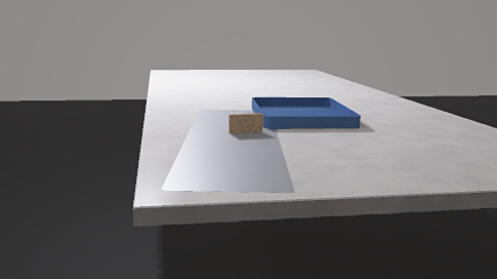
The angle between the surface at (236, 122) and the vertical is 0°.
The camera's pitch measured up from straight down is 76°.
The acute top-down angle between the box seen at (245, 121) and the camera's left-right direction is 16°.
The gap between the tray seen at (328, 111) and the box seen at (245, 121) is 32 mm.
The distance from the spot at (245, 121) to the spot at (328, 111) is 357 mm.
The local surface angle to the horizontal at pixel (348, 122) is 89°.
